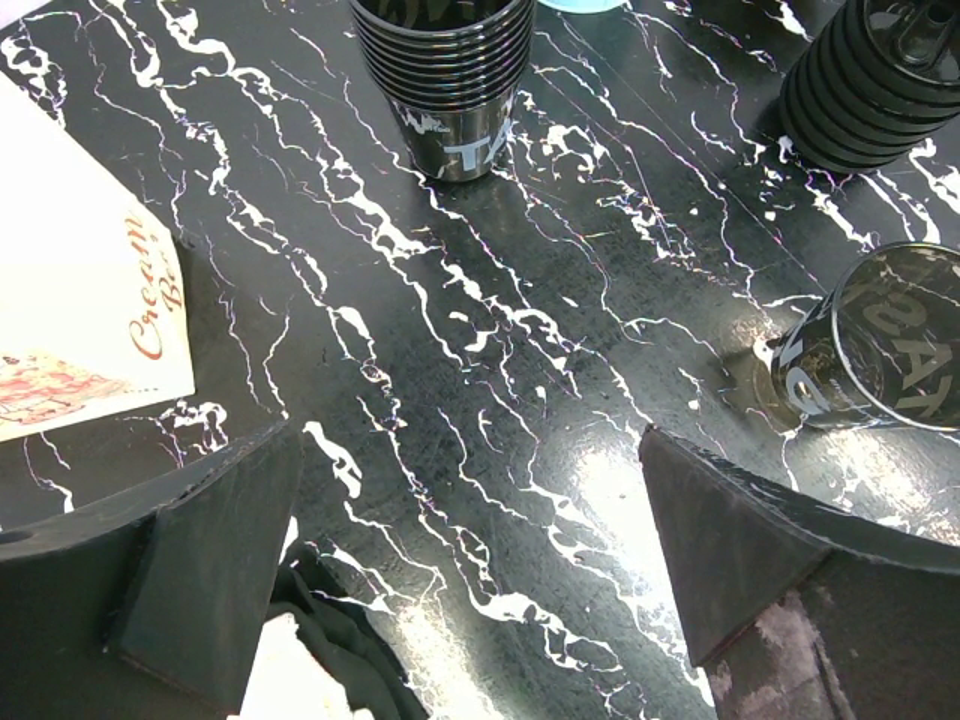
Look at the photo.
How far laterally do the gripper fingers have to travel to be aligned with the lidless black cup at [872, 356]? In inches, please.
8.4 in to the right, more or less.
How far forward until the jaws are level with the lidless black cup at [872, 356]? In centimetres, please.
Roughly 12.8 cm.
